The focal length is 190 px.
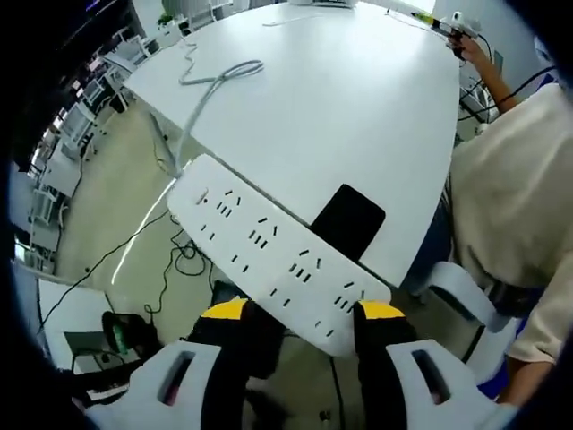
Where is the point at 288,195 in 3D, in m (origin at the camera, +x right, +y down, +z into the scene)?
(-0.010, -0.017, 0.168)

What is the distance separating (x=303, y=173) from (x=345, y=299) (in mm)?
117

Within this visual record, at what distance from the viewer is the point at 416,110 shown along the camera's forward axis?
20.6 cm

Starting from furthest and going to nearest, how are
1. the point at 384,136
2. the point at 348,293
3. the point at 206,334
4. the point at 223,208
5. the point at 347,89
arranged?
the point at 347,89 → the point at 384,136 → the point at 223,208 → the point at 348,293 → the point at 206,334

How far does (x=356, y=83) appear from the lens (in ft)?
0.73

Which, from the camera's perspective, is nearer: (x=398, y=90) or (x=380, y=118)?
(x=380, y=118)

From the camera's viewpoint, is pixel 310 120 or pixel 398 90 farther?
pixel 398 90

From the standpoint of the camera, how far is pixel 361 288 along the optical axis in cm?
12.8

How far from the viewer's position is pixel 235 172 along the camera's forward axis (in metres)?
0.18

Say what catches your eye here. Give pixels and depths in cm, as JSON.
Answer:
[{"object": "black bracket", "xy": [348, 219], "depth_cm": 15.8}, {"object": "switch", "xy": [202, 194], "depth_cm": 15.9}]

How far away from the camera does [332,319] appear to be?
124 millimetres

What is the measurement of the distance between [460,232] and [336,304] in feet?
0.98

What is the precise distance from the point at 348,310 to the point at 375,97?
0.864 feet

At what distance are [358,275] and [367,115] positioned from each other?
18.7 cm

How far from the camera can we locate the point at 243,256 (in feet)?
0.47

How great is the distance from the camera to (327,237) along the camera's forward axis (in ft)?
0.51

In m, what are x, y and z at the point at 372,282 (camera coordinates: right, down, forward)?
(0.056, 0.052, 0.129)

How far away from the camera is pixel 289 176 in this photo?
0.571ft
